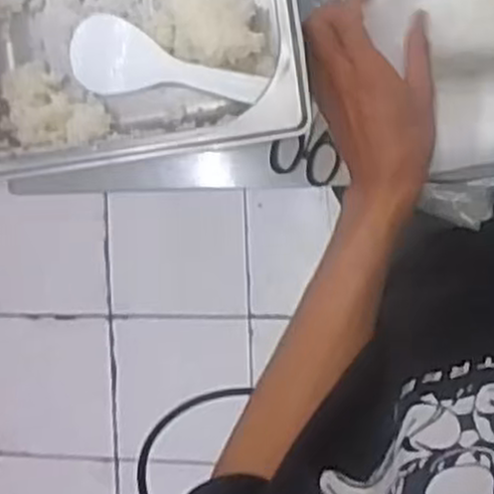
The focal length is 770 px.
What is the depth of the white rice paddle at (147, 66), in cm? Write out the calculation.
Opposite edges: (75, 27), (256, 102)
Physical size ≈ 16.2 cm
Size in pixels = √((256 − 75)² + (102 − 27)²) = 196 px
Distance from the camera = focal length × physical size / size in pixels = 770 × 16.2 / 196 = 63.6 cm
